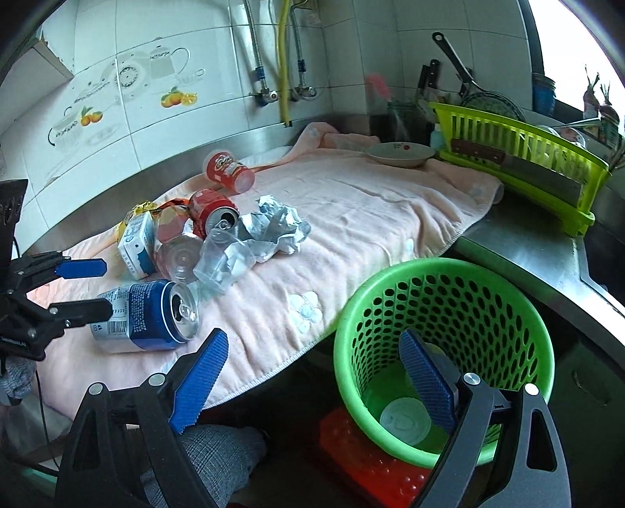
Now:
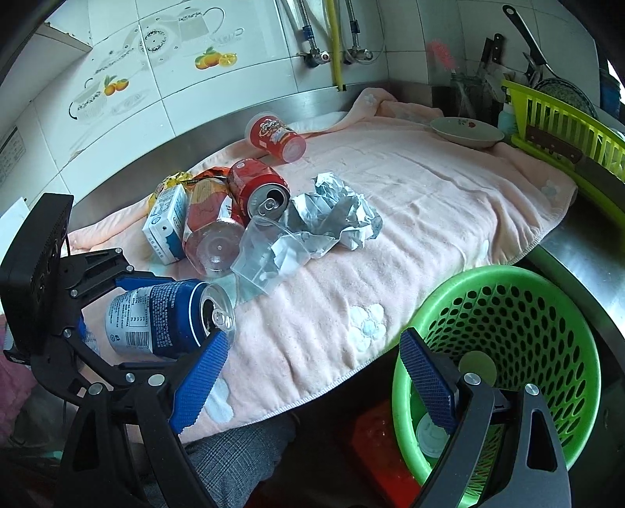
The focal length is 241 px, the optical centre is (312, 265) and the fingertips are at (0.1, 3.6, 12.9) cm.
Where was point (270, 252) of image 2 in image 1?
[223, 257]
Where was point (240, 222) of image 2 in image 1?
[200, 237]
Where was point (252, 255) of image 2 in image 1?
[210, 263]
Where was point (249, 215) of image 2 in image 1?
[206, 233]
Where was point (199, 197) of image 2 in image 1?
[165, 220]
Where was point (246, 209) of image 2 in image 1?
[204, 229]
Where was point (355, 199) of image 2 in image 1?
[285, 209]
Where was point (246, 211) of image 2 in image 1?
[204, 230]
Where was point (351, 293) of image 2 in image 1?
[289, 285]
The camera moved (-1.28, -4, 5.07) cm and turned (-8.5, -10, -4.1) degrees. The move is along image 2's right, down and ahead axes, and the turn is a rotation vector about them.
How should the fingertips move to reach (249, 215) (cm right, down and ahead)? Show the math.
In image 1: (206, 233)
Lens distortion: too large to triangulate
Estimated depth: about 26.4 cm
Right of the camera: about -7.2 cm
Down from the camera: about -5.7 cm
From the fingertips = (right, down, depth) - fingertips = (-7.2, -5.7, 26.4) - (0.1, 3.6, 12.9) = (-7.3, -9.3, 13.5) cm
Between the fingers? no
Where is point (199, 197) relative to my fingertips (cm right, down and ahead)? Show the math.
In image 1: (165, 220)
Lens distortion: too large to triangulate
Estimated depth: about 25.2 cm
Right of the camera: about -13.2 cm
Down from the camera: about -7.9 cm
From the fingertips = (right, down, depth) - fingertips = (-13.2, -7.9, 25.2) - (0.1, 3.6, 12.9) = (-13.3, -11.5, 12.3) cm
Between the fingers? no
